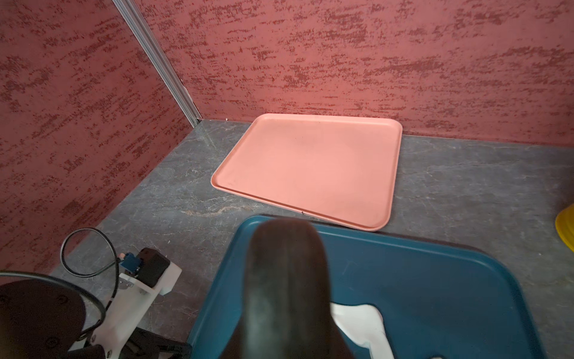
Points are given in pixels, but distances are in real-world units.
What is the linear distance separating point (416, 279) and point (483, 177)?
20.6 centimetres

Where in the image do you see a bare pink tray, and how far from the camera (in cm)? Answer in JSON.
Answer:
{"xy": [310, 164], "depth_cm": 43.8}

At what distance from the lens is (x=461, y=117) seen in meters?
0.385

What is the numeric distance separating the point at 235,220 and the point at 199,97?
0.479m

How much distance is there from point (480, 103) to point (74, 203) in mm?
905

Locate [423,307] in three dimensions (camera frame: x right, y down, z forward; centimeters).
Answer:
(16.8, 14.7, 24.0)

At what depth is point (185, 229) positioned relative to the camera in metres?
0.415

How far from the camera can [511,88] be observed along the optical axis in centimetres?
32.4

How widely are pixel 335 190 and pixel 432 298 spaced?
0.194 m

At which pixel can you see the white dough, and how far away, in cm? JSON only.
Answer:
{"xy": [363, 324], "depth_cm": 24.1}

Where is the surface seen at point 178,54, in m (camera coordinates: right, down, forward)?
(-0.307, -0.329, 0.588)

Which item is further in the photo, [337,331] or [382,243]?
[382,243]

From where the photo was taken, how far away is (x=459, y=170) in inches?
13.58

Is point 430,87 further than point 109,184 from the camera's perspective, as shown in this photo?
No

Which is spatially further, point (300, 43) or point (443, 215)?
point (300, 43)

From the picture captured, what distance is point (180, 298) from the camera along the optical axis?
32.5 cm

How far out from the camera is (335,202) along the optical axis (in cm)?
36.3

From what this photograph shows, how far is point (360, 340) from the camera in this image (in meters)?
0.232

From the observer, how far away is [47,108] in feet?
1.442
